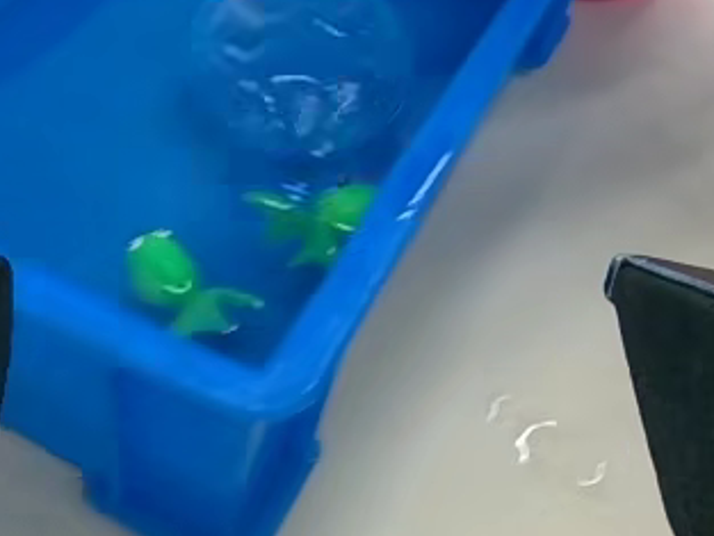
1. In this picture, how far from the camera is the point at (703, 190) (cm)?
34.5 cm
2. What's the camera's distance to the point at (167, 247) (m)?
0.243 m
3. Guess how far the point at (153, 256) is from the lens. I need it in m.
0.241 m
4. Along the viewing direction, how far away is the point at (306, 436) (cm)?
21.6 cm
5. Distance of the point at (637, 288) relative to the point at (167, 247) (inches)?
6.6 in
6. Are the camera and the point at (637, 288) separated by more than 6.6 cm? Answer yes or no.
Yes
